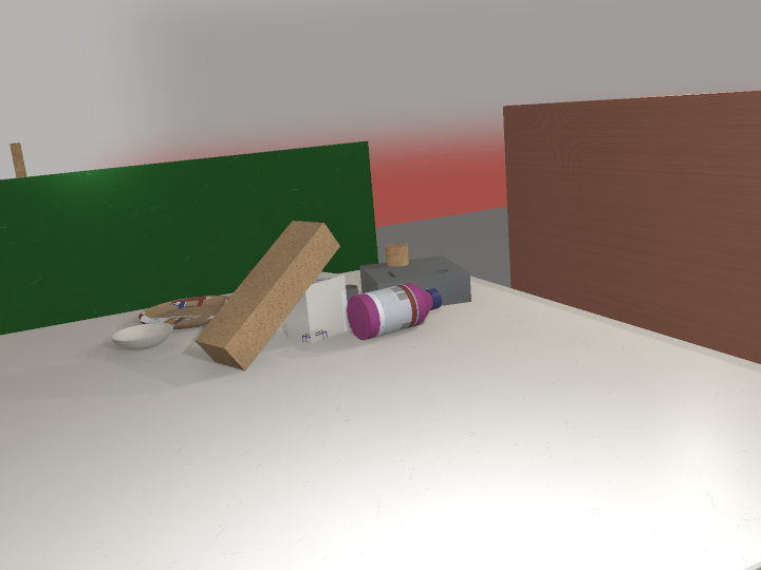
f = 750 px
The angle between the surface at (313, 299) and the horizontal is 90 degrees.
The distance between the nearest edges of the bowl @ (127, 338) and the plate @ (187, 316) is 1.2 cm.
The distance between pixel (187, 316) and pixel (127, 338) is 13.3 cm.
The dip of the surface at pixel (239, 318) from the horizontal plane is 34 degrees.
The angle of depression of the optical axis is 13 degrees.
